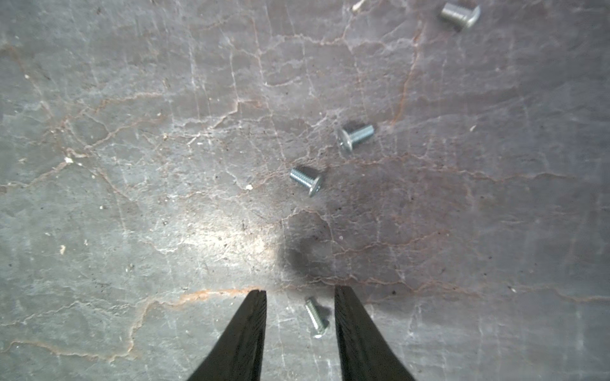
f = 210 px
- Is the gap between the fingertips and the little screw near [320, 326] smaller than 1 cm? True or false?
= False
